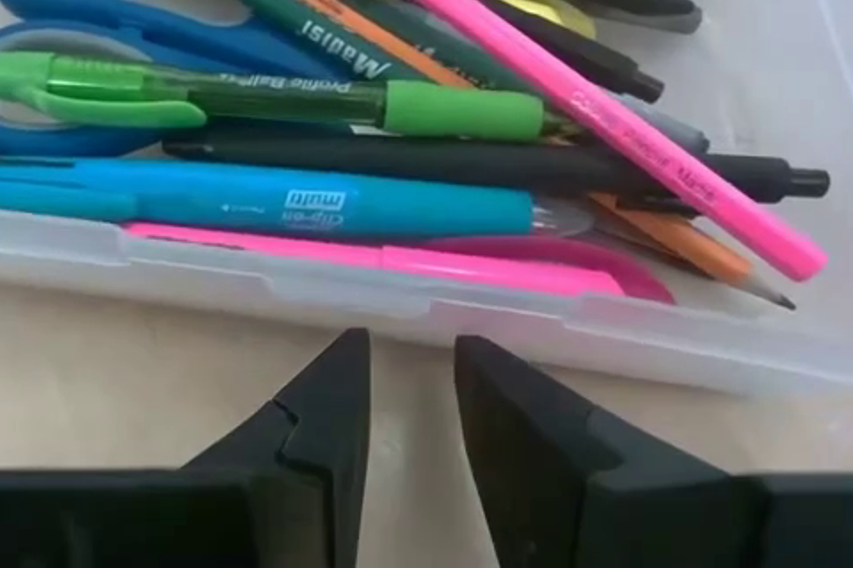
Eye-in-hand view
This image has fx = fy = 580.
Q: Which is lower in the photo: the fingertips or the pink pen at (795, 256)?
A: The fingertips.
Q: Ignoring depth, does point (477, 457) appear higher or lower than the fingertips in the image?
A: Lower.
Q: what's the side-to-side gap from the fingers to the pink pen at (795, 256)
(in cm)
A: 8.4 cm right.
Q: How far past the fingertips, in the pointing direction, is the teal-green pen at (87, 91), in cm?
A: 3.4 cm.
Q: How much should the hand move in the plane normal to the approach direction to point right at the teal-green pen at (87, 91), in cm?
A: 7.0 cm left, then 4.5 cm up.
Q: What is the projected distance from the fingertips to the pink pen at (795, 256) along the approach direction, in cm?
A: 2.1 cm.
